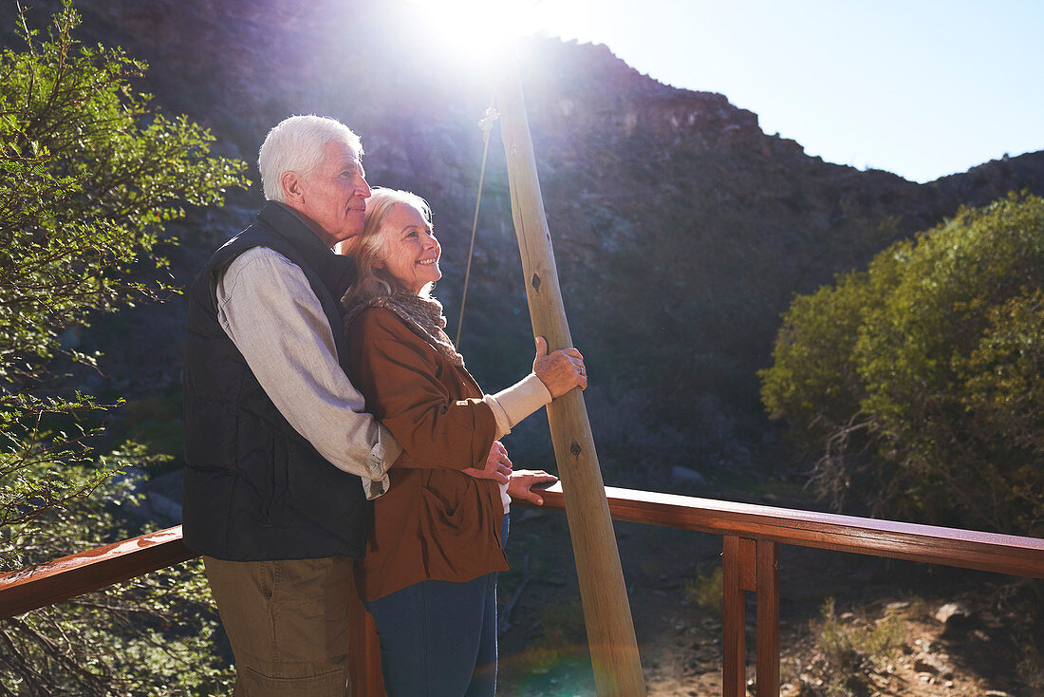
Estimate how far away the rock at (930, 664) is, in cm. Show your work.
Edges: (913, 663), (951, 671)
Actual span ≈ 38.1 cm
Apparent span = √((951 - 913)² + (671 - 663)²) = 39 px
Focal length ≈ 680 px
Depth = focal length × actual span / apparent span = 680 × 38.1 / 39 = 664.3 cm
